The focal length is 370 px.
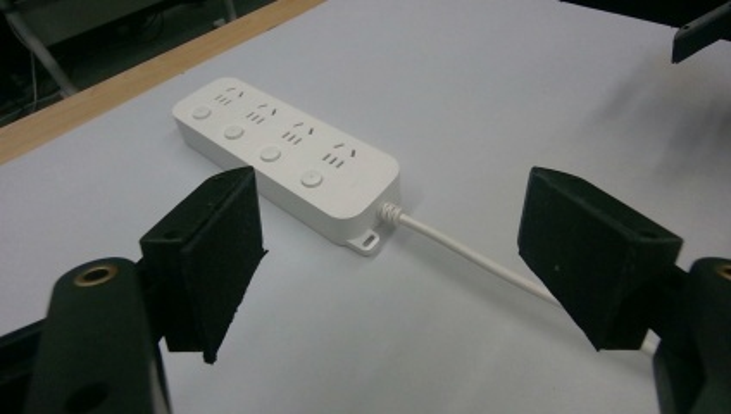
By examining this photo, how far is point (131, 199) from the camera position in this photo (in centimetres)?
29.6

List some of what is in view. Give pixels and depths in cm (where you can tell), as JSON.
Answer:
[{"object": "strip", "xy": [288, 159], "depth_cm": 27.2}, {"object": "cord", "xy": [469, 256]}]

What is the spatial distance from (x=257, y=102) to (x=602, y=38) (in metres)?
0.384

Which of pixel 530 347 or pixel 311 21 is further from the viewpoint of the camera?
pixel 311 21

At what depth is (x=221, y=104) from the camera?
0.315 metres

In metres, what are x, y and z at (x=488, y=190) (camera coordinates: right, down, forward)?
(0.096, -0.012, 0.286)

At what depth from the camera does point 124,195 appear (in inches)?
11.73

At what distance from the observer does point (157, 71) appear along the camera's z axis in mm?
442

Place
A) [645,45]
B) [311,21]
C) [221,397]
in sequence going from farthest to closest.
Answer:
[311,21] > [645,45] > [221,397]

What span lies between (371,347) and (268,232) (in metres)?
0.112

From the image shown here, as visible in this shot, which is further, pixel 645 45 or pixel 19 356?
pixel 645 45

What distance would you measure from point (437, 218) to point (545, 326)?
0.098 meters

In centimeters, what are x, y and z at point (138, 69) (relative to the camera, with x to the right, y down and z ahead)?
(-27.3, -16.6, 45.0)

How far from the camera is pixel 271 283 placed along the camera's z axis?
0.244 m

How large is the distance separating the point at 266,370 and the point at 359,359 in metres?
0.053

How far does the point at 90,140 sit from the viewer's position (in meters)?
0.343

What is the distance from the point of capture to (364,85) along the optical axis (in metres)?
0.381

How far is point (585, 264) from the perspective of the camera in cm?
8.4
